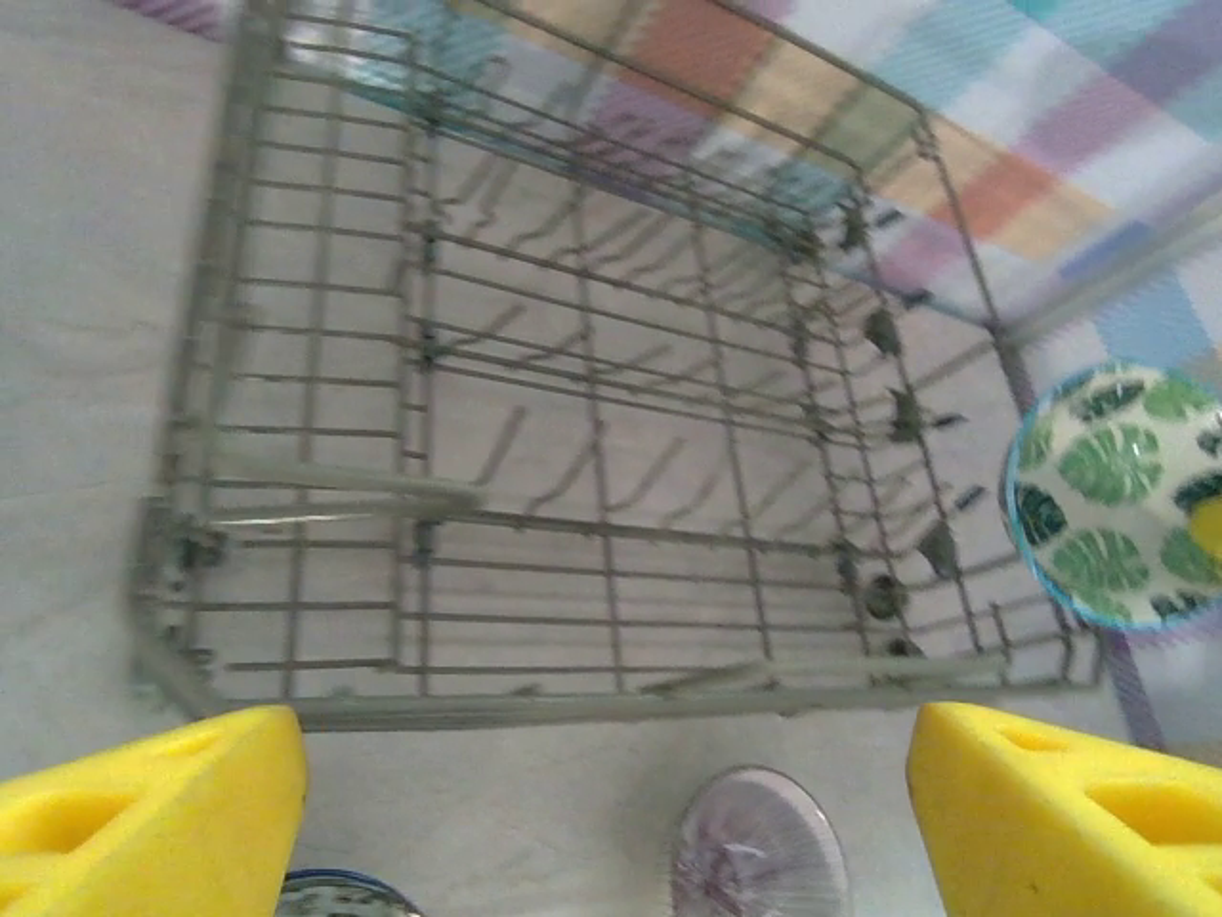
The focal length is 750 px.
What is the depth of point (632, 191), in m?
0.638
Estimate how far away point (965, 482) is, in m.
0.707
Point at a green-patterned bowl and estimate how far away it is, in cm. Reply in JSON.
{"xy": [1114, 463], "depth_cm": 36.7}
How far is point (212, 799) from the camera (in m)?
0.073
